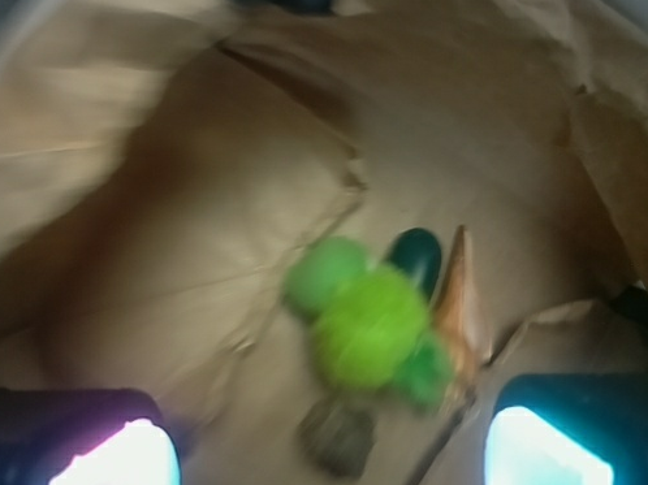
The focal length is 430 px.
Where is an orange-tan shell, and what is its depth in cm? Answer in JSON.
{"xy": [459, 299], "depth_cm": 18.8}
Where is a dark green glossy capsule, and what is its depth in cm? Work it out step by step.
Pixel: (417, 256)
Edge pixels: (398, 237), (439, 275)
Size in pixels = sqrt((439 - 398)**2 + (275 - 237)**2) = 56 px
Physical size ~ 2.4 cm
Depth = focal length * physical size / size in pixels = 430 * 2.4 / 56 = 18.4 cm
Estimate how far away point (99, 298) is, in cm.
17.4
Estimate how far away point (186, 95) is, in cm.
18.0
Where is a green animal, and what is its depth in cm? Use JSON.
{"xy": [367, 319], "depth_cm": 14.6}
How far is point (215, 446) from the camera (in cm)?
18.1
